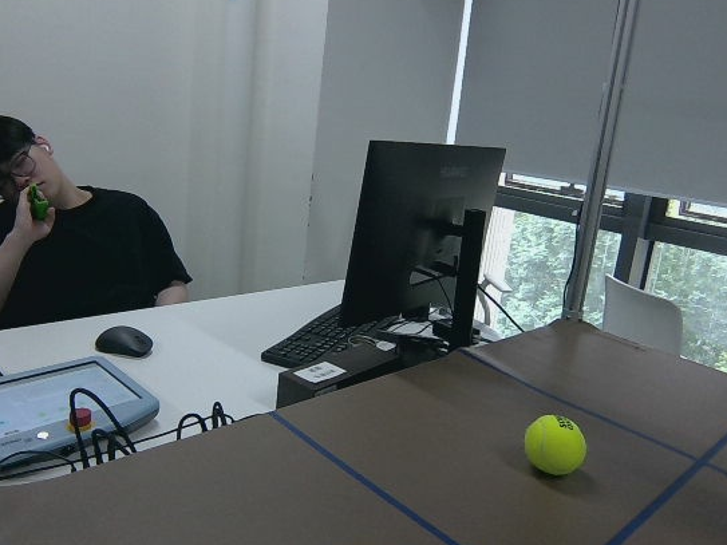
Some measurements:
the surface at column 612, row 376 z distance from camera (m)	1.05
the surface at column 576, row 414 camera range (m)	0.90
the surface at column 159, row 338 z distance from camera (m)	1.25
